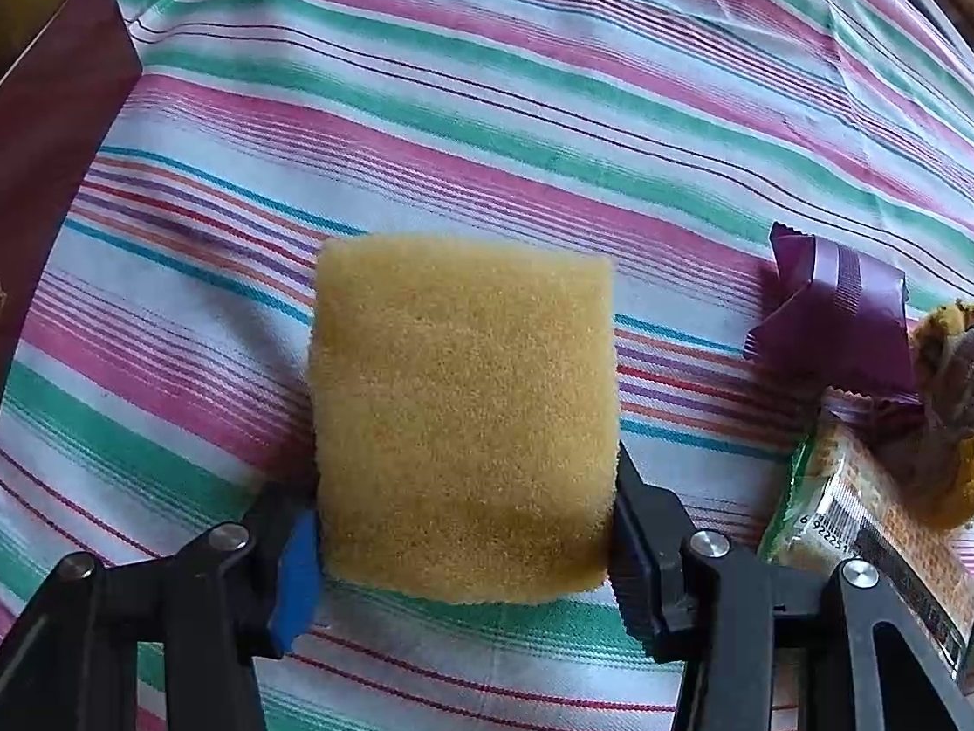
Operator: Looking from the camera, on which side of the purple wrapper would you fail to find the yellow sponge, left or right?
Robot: right
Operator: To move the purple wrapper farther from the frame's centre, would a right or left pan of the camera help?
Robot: left
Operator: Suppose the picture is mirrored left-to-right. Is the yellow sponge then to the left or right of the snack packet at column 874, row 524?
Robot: right
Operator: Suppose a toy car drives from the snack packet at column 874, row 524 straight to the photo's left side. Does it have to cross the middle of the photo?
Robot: yes
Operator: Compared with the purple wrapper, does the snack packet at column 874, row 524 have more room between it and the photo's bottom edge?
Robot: no
